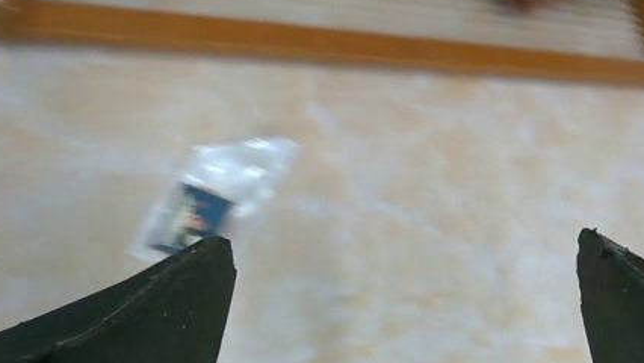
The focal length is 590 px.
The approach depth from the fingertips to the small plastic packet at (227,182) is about 12 cm.
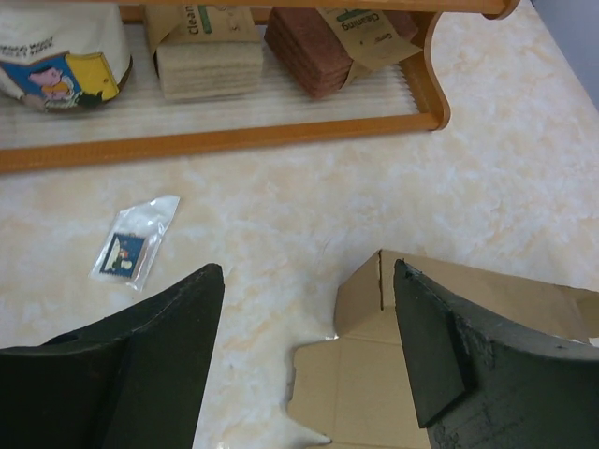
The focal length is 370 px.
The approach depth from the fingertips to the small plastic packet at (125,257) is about 10 cm.
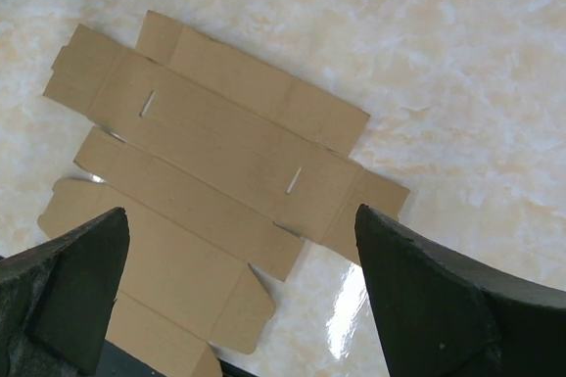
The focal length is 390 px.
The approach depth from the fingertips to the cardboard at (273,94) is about 23 cm.
